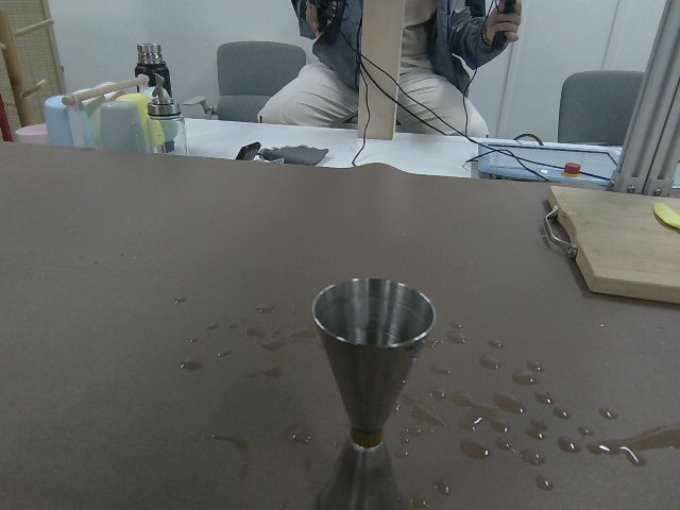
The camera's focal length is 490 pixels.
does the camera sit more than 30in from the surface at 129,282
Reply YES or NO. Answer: NO
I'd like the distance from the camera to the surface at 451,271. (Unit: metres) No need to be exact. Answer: 0.46m
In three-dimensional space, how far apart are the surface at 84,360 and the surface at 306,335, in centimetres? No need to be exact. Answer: 15cm
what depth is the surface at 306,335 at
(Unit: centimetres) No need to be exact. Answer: 36cm
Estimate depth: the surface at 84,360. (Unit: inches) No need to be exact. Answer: 13in
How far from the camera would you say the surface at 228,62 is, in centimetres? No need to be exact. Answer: 238cm
